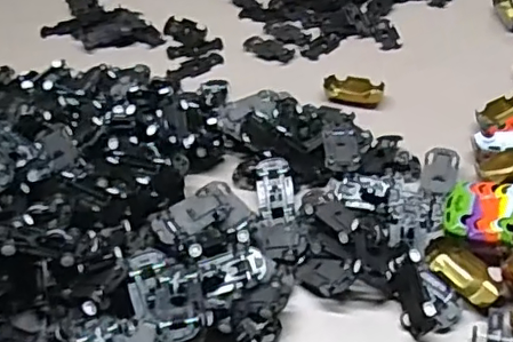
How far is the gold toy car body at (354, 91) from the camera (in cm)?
68.8
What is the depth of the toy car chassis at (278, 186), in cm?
56.8
